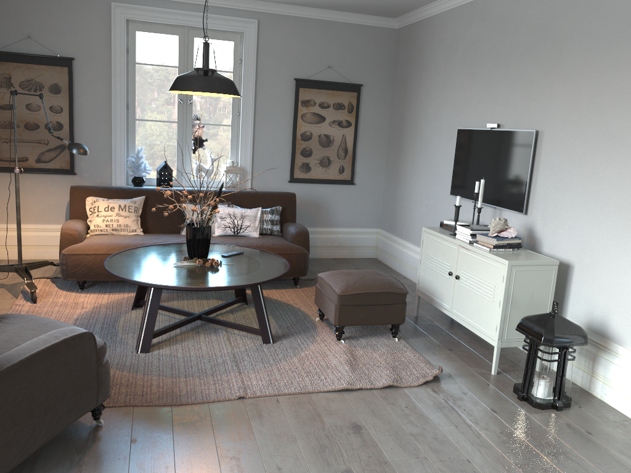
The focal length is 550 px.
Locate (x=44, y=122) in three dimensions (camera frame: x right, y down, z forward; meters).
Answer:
(-2.64, -1.07, 5.33)

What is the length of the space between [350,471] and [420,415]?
0.67 meters

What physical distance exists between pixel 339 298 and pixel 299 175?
8.75ft

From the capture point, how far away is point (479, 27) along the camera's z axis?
15.1ft

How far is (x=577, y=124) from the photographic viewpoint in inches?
139

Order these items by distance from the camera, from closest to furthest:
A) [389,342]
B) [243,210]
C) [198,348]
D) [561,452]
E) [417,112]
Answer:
[561,452] < [198,348] < [389,342] < [243,210] < [417,112]

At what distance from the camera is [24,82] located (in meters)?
5.22

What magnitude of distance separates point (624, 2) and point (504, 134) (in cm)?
123

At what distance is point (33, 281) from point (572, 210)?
4.03 m

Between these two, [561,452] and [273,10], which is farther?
[273,10]

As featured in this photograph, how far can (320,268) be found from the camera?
5940 millimetres

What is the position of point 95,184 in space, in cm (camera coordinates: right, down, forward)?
(-226, -50, 560)

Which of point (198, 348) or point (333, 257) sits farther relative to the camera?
point (333, 257)

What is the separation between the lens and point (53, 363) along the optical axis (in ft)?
7.38

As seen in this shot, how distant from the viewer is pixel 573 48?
11.7 feet

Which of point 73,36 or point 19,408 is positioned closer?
point 19,408

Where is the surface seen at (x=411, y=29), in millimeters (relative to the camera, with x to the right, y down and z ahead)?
(1028, -2172, 5825)

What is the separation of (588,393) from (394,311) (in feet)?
4.26

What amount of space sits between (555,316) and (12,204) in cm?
501

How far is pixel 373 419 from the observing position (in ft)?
9.45

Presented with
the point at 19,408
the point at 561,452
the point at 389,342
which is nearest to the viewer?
the point at 19,408

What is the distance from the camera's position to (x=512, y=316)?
3462 mm

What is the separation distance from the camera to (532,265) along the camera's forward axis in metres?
3.42
